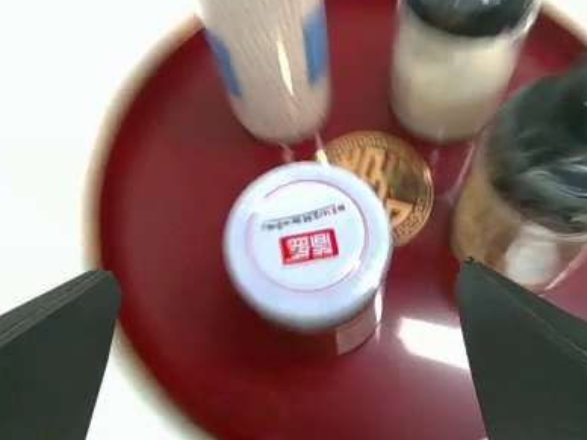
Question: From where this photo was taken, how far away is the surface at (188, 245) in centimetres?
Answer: 32.2

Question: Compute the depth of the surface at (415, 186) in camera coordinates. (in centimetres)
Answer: 32.2

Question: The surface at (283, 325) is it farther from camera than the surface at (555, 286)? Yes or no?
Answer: no

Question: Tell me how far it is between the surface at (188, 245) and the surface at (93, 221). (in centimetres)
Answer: 5.1

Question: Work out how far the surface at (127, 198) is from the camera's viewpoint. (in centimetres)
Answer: 33.4

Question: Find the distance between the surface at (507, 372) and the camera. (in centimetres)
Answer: 11.2

